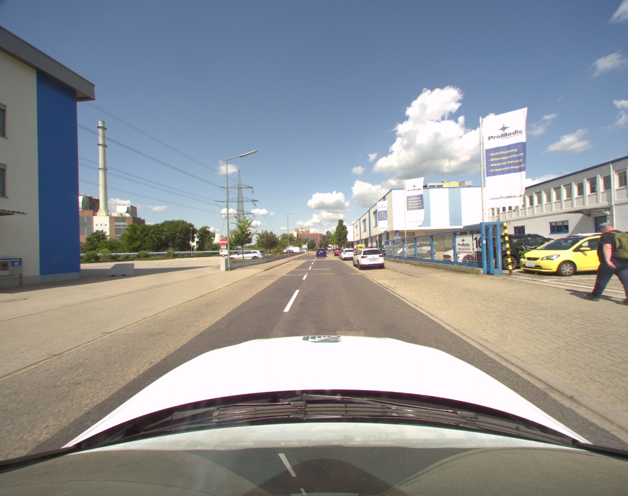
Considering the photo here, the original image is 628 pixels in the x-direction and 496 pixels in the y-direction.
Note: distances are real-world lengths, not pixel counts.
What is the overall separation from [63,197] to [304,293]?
56.1 feet

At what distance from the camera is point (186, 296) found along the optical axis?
336 inches

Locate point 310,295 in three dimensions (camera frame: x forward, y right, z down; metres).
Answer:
(7.62, -0.28, 1.55)

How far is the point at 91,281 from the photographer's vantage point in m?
13.7

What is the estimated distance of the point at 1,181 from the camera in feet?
39.1

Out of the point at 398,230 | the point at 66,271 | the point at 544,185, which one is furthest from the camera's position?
the point at 398,230

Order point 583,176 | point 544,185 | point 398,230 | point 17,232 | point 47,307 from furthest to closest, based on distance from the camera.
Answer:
point 398,230
point 544,185
point 583,176
point 17,232
point 47,307

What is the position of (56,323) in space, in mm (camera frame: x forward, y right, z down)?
(5570, -6205, 1799)

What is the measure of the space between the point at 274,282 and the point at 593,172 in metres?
30.5

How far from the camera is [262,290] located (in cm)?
894

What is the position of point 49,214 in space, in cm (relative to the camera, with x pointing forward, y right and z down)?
(1365, -1562, -181)

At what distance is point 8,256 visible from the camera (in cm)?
1197

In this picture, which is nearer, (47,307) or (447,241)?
(47,307)

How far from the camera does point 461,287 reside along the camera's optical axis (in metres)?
7.72

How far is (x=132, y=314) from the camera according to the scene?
6149 mm

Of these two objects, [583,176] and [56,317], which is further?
[583,176]

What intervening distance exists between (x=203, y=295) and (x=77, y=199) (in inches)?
541

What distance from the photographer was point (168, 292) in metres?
9.35

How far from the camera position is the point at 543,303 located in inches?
207

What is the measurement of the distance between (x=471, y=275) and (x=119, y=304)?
42.0 feet

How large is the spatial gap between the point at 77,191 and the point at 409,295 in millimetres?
20601

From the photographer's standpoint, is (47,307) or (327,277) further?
(327,277)

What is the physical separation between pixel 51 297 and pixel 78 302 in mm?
2180
